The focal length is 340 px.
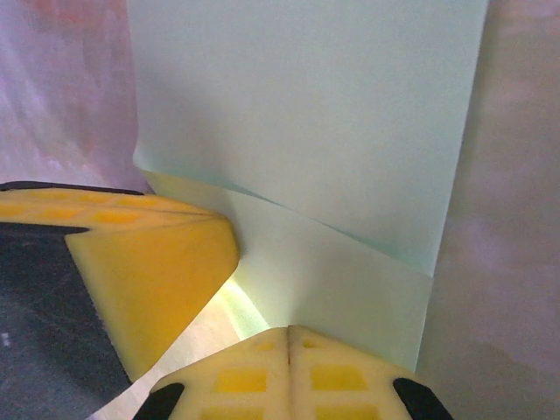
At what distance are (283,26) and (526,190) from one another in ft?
0.18

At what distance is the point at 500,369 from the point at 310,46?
2.86 inches

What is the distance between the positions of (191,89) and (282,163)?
1.43 inches

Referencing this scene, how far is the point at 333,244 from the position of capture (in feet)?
0.26

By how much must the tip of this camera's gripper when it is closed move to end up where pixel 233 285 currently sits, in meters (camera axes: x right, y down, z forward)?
(-0.017, -0.013, 0.013)

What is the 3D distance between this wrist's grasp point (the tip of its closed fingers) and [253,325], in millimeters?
16

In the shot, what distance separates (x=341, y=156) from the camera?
0.235 ft

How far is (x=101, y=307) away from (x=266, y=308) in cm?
4.5

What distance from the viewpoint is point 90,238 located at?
6.6cm

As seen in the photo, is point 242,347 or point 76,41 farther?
point 76,41

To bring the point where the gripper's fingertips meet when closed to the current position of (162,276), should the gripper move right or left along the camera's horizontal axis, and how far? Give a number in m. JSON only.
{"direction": "left", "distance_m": 0.029}

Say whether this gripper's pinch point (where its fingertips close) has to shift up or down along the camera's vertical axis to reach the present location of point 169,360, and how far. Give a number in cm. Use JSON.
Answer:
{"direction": "down", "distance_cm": 2.9}

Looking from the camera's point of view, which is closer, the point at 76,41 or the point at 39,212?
the point at 39,212

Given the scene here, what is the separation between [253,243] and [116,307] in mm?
38

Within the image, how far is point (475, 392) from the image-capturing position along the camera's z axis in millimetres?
67

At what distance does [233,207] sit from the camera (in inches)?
3.80

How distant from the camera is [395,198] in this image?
0.220 ft

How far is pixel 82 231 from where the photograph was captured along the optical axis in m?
0.07

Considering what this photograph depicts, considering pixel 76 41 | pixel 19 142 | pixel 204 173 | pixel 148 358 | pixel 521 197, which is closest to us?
pixel 521 197

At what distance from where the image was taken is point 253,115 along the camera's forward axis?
3.29 inches

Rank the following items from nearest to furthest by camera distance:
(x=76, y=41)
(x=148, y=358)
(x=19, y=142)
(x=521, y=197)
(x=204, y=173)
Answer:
(x=521, y=197), (x=148, y=358), (x=204, y=173), (x=76, y=41), (x=19, y=142)

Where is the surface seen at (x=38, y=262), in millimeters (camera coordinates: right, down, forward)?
(-46, 10, 64)

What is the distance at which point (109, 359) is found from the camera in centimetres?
7.1

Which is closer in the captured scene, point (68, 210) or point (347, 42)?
point (347, 42)

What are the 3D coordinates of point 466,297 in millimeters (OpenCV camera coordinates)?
(35, 16, 63)

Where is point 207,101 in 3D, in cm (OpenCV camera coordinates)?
(-2.0, -2.9, 9.2)

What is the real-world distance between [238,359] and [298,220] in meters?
0.03
